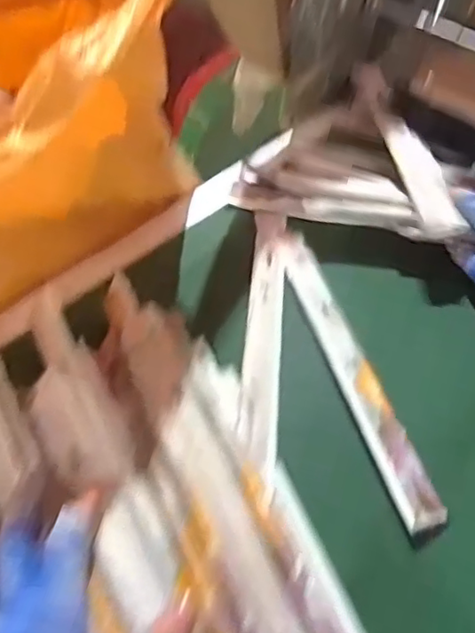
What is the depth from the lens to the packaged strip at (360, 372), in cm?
43.9
